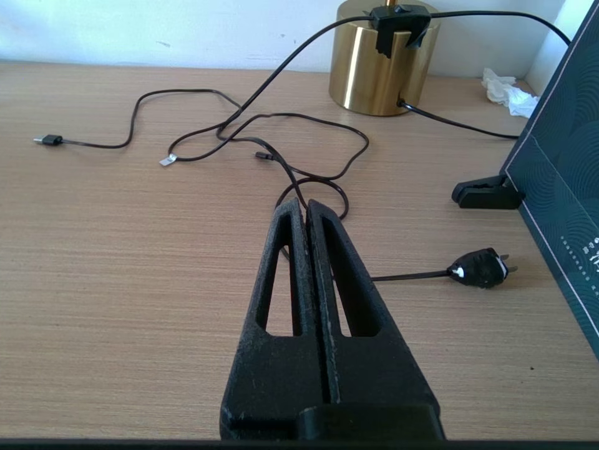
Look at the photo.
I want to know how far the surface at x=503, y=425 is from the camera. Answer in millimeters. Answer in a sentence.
From the lens, the surface at x=503, y=425 is about 273mm away.
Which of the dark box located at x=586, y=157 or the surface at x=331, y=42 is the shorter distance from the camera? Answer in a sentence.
Between the dark box located at x=586, y=157 and the surface at x=331, y=42, the one that comes first in depth is the dark box located at x=586, y=157.
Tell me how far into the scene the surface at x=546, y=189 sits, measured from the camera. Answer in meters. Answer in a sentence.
Measured from the camera, the surface at x=546, y=189 is 0.381m away.
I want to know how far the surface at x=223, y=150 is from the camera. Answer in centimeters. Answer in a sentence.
The range from the camera to the surface at x=223, y=150 is 44.9cm.
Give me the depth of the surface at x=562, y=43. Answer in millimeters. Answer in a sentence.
From the viewpoint of this photo, the surface at x=562, y=43 is 531mm away.
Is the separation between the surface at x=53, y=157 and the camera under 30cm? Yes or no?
No.
